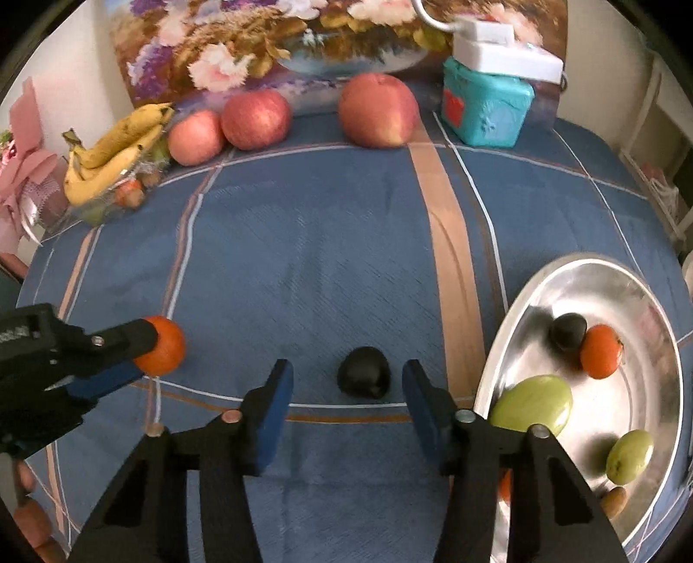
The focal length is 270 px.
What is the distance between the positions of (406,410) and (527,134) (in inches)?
13.64

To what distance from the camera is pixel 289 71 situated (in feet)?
0.712

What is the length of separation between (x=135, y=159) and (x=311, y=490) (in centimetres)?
34.7

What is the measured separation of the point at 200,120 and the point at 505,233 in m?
0.314

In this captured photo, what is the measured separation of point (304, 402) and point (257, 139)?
0.242 metres

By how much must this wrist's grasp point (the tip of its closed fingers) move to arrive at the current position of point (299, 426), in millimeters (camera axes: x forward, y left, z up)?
(3, 26, -34)

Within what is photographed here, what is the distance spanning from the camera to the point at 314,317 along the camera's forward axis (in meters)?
0.158

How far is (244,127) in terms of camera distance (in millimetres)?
210

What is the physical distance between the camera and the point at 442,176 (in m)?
0.192

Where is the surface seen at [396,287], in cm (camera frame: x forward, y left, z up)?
(15.7, -3.1, 0.6)

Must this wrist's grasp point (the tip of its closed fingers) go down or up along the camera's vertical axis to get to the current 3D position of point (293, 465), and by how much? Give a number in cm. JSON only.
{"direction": "down", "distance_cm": 5.6}

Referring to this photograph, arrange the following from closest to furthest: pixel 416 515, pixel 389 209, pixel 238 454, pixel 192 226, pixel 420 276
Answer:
pixel 238 454
pixel 416 515
pixel 420 276
pixel 389 209
pixel 192 226

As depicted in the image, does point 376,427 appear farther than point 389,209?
No

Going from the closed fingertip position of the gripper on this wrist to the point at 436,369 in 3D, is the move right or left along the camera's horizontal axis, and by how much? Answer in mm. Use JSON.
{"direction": "right", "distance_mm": 50}

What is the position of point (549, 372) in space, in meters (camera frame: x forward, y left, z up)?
(0.126, -0.129, -0.047)

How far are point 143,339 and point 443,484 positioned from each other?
0.176 metres

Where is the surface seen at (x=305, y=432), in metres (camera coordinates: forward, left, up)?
(0.131, 0.022, -0.073)

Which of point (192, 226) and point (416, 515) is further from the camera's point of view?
point (192, 226)

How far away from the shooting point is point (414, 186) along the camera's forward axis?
0.187 m

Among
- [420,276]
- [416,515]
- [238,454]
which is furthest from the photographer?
[420,276]

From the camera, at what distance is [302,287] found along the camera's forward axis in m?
0.166

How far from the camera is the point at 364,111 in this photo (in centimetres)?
18.3

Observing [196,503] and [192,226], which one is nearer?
[196,503]

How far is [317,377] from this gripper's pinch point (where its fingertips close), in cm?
2.3

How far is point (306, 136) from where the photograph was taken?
242 mm

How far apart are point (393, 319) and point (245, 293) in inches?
3.85

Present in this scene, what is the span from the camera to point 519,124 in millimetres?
186
